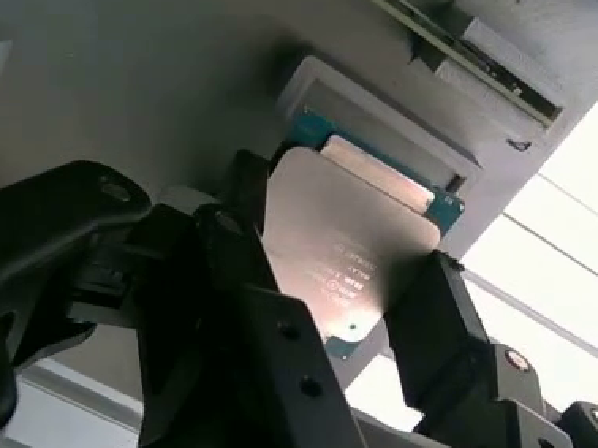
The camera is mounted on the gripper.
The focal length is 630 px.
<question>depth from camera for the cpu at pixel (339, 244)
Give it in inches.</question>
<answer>Estimated at 5.7 inches.</answer>
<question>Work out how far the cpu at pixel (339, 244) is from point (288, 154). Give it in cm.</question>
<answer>Close to 2.4 centimetres.</answer>
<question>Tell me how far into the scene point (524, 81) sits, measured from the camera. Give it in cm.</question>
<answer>That's 14.7 centimetres.</answer>
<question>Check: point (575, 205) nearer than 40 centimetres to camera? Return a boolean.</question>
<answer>true</answer>
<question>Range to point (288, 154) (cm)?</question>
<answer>Its depth is about 13.7 centimetres.</answer>
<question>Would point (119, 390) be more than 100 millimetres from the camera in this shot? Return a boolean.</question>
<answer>true</answer>
